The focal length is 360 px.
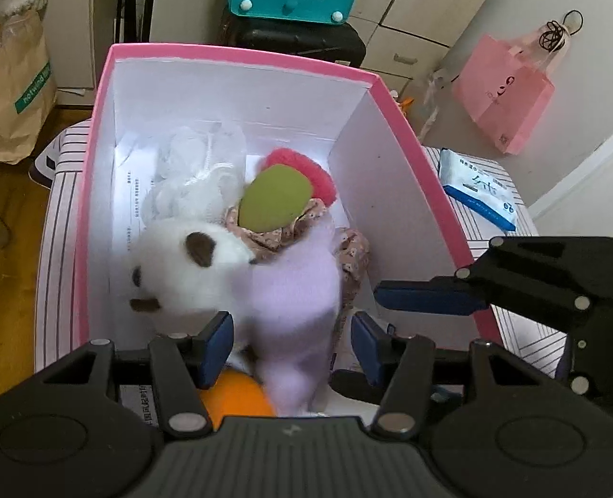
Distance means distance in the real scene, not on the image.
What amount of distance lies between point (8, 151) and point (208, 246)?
902mm

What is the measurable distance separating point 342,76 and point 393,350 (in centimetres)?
21.6

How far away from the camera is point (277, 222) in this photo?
0.776ft

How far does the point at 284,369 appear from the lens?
0.19 m

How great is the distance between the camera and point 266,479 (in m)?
0.04

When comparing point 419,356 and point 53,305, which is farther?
point 53,305

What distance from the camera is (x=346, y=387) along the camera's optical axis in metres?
0.15

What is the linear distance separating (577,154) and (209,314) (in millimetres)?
993

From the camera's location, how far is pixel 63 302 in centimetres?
19.8

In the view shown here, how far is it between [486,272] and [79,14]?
1.15m

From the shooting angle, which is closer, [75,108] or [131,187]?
[131,187]

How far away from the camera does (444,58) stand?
1129 mm

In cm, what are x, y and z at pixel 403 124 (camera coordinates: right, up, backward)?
(7.1, 9.0, -24.0)

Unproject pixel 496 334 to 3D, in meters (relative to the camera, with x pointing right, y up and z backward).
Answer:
(0.107, -0.049, -0.177)

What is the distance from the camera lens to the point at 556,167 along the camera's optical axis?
791 mm

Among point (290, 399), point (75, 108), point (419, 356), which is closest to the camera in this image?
point (419, 356)

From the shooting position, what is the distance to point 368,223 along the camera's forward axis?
0.947 ft

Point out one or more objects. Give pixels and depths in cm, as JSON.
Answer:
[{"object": "paper bag", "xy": [0, 85], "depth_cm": 51.6}, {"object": "green sponge", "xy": [274, 197], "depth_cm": 23.3}, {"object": "wipes pack", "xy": [476, 185], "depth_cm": 40.3}, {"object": "plush toy", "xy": [296, 295], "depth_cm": 17.2}, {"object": "pink box", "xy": [238, 54], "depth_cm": 21.4}, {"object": "black suitcase", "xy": [300, 39], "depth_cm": 71.8}]
